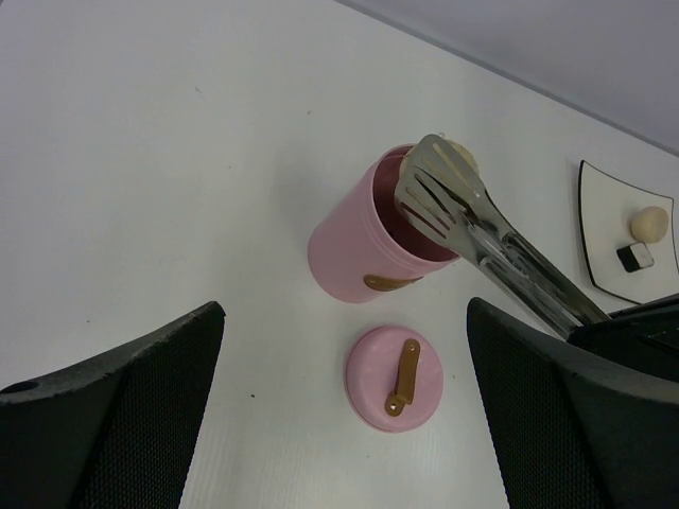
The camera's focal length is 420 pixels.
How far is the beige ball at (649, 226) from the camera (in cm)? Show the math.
True size ≈ 5.8 cm
Endpoints: (649, 207), (649, 243)
Size in the image = 243 - 207 = 36 px
Distance = focal length · true size / size in the image = 420 · 5.8 / 36 = 67.7 cm
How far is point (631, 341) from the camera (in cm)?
22.7
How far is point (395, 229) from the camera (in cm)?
34.5
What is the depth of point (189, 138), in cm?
44.1
